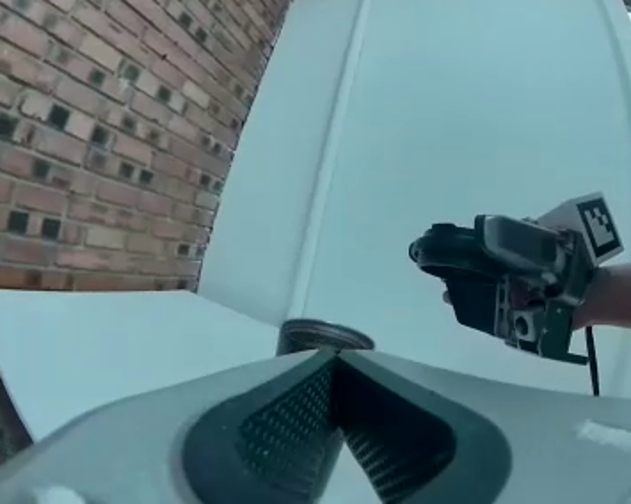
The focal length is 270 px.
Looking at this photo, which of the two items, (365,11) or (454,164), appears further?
(365,11)

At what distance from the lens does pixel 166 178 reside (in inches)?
28.15

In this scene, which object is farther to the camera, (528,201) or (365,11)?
(365,11)

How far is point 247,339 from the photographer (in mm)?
615

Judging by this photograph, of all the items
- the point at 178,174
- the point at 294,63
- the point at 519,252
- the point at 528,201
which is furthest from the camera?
the point at 294,63

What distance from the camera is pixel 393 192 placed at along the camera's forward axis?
69.3 cm

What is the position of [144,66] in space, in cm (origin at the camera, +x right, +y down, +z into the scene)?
(-45.5, -46.8, 53.8)

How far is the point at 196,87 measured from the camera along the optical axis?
0.700 metres

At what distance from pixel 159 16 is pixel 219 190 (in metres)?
0.582

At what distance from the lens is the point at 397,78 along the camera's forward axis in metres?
0.710

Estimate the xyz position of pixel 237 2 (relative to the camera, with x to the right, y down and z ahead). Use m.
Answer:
(-0.291, -0.861, 0.690)

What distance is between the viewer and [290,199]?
0.813 m

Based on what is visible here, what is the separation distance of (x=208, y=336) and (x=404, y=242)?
0.523 m

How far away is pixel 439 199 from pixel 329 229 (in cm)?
31.2

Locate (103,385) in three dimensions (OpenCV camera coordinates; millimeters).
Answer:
(-288, 189, 303)

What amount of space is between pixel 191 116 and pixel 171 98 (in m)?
0.086

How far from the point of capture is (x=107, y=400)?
28.2 cm

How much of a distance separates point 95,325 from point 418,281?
0.715m

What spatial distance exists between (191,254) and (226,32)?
76.9 cm

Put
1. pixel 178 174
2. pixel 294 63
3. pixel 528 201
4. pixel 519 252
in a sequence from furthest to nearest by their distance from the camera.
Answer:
pixel 294 63 > pixel 178 174 > pixel 528 201 > pixel 519 252

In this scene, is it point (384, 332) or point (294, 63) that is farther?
point (294, 63)

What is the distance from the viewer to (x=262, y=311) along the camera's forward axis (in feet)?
2.676

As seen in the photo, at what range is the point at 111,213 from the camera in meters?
0.595
